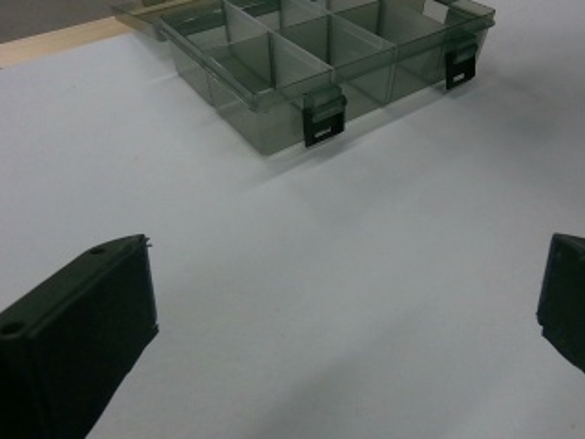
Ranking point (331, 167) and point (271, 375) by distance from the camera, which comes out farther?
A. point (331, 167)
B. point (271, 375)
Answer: A
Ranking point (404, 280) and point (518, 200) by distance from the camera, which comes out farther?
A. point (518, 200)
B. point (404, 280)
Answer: A
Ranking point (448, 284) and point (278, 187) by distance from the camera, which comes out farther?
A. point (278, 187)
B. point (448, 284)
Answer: A
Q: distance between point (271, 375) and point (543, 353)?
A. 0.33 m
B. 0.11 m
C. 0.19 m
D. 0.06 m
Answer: B
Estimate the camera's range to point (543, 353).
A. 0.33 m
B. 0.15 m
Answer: B
